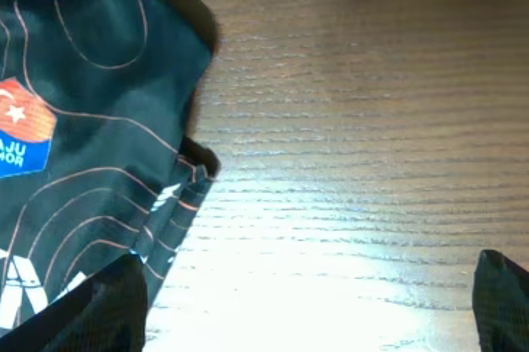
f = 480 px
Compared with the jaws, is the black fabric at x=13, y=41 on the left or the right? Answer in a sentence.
To center on the black fabric at x=13, y=41, the arm must translate left.
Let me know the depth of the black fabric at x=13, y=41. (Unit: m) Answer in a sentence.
The black fabric at x=13, y=41 has a depth from the camera of 0.194 metres.
